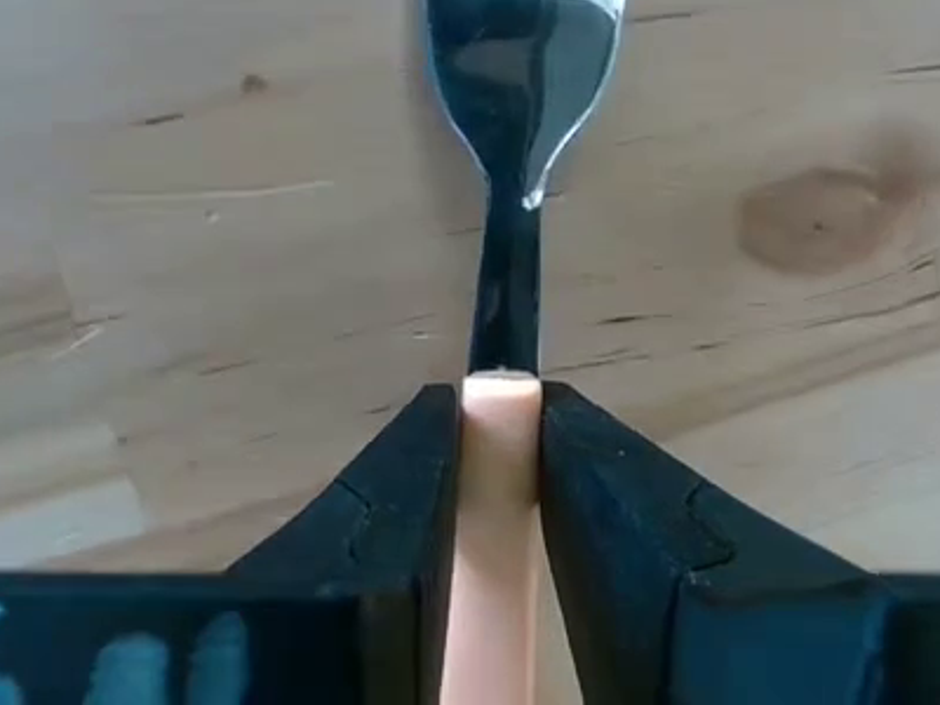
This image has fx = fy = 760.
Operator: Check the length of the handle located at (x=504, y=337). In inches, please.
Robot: 0.9 in
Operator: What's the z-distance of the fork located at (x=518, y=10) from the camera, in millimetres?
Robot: 91 mm
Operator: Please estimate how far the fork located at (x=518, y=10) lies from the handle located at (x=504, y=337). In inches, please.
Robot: 1.6 in
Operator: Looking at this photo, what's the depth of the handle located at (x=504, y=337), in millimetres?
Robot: 98 mm
